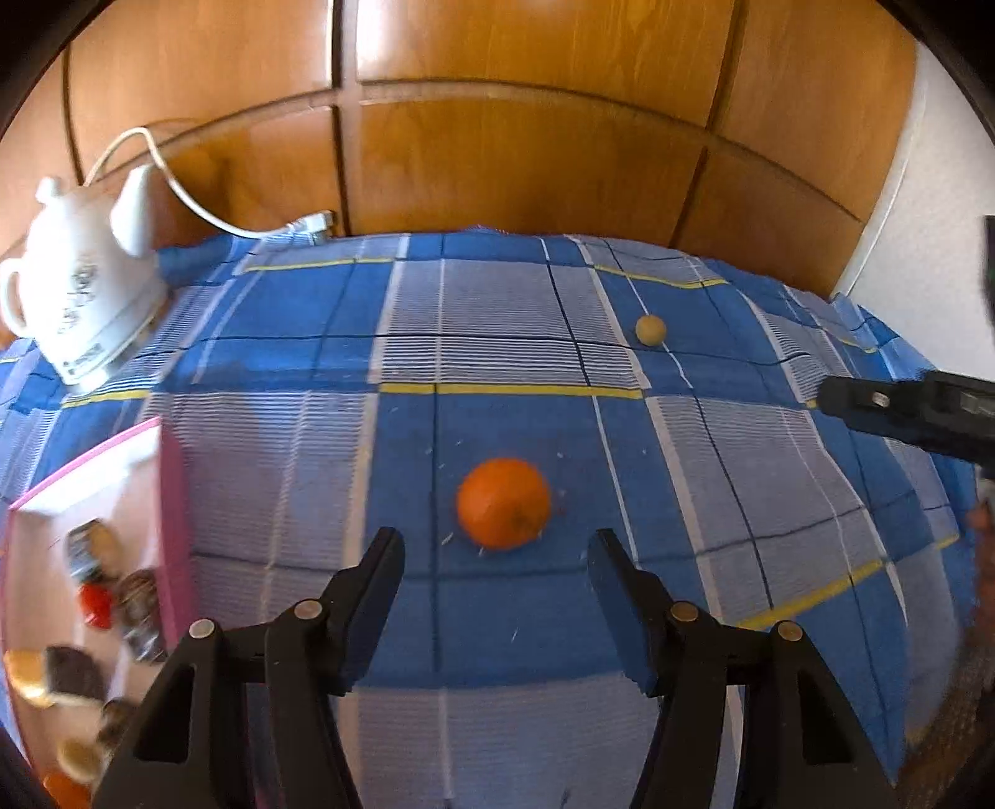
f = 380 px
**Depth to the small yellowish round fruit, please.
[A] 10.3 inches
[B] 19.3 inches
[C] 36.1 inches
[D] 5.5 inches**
A

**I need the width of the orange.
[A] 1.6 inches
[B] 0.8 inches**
A

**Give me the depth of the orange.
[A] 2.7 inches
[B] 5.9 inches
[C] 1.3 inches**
B

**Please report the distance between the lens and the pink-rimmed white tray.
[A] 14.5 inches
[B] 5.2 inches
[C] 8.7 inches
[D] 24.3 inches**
B

